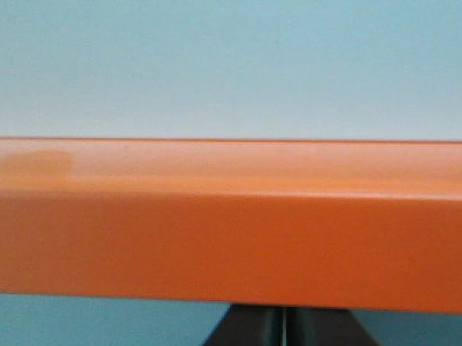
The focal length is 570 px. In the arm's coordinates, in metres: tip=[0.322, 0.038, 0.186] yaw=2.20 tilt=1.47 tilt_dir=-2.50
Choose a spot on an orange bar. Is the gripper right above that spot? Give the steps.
Orange bar: at (280, 232)
Spot straight below the gripper: (278, 297)
Error right in the picture ≈ 0.002 m
Error up in the picture ≈ -0.021 m (measured parallel to the ground, though from here the point appears above the landing spot)
Picture right, in the arm's axes = (cos(yaw), sin(yaw)) = (cos(2.20), sin(2.20)) = (-0.589, 0.808)
Picture up, in the arm's axes = (-sin(yaw), cos(yaw)) = (-0.808, -0.589)
Move = error right × picture right + error up × picture up = 0.002 × (-0.589, 0.808) + (-0.021) × (-0.808, -0.589) = (0.016, 0.014) m
Target = tip + move = (0.322, 0.038) + (0.016, 0.014) = (0.338, 0.052) m
Length of the move = √(0.016² + 0.014²) = 0.021 m
Lined up (within 0.02 m)? 0.021 ≥ 0.02, so no
